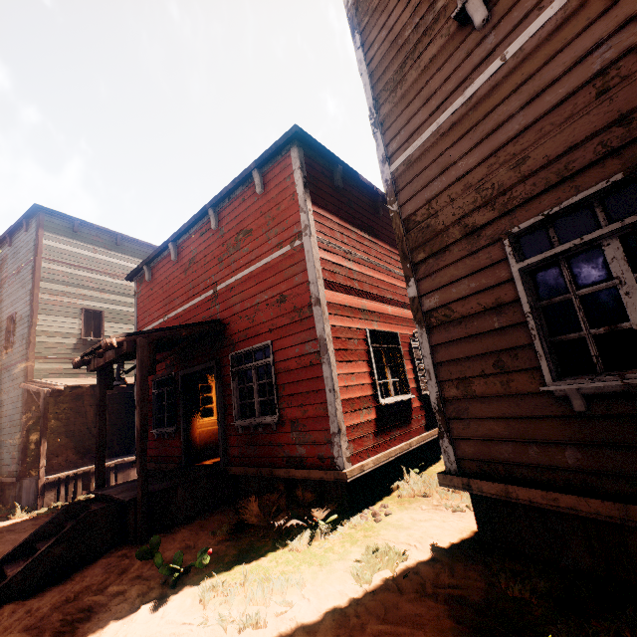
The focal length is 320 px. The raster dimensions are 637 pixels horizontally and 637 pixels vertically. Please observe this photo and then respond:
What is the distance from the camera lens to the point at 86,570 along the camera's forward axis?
474 cm

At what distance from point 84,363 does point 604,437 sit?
8.44 metres

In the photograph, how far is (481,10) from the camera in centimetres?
326

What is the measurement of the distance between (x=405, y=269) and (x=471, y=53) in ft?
7.86

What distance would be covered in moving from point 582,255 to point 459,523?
256 inches

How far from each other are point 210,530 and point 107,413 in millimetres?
10758

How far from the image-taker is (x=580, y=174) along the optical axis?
8.52ft

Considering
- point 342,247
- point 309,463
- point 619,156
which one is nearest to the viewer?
point 619,156

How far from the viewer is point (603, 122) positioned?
8.05 feet

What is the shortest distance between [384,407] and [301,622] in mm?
3822

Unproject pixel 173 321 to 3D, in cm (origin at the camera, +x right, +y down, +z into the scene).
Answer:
(-411, 10, 904)

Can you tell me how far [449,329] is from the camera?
3.68 m

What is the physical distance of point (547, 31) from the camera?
2.79m

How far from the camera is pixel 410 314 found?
8.35 meters

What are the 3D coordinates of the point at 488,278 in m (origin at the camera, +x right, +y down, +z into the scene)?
(1.74, -0.41, 3.27)

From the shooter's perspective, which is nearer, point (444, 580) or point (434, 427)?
point (444, 580)

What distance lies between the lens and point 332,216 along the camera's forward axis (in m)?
6.64

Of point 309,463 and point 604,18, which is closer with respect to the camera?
point 604,18

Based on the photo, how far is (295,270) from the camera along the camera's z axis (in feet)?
19.7

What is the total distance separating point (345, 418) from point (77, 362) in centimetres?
578

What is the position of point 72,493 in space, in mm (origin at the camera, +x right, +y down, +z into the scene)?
(-7819, 5544, 10109)

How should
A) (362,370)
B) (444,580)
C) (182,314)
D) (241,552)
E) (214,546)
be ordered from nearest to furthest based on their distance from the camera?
(444,580) → (241,552) → (214,546) → (362,370) → (182,314)
